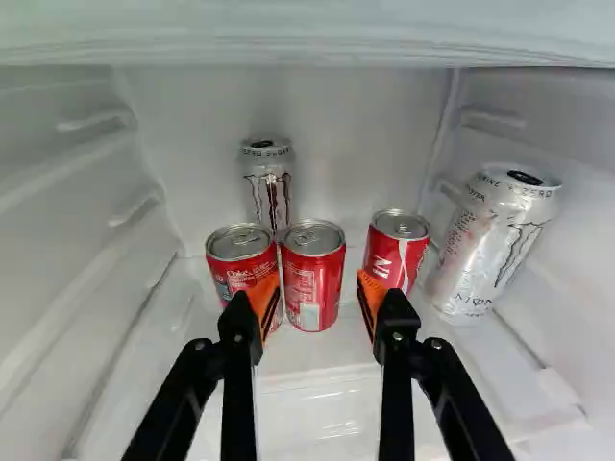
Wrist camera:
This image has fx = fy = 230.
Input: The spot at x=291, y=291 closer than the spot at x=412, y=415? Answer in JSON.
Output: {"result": false}
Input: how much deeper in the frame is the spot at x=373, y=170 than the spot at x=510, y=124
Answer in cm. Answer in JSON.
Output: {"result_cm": 10.0}
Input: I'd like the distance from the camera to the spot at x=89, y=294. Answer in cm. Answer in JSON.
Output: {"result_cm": 18.3}
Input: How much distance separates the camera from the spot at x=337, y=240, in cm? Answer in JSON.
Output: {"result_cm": 19.4}
